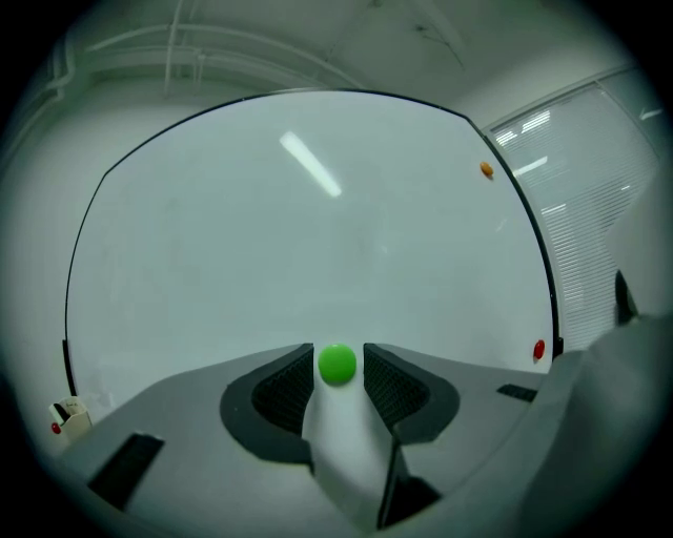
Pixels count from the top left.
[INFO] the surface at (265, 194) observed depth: 0.152 m.
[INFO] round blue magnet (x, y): Round blue magnet not found.
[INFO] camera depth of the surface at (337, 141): 0.179 m.
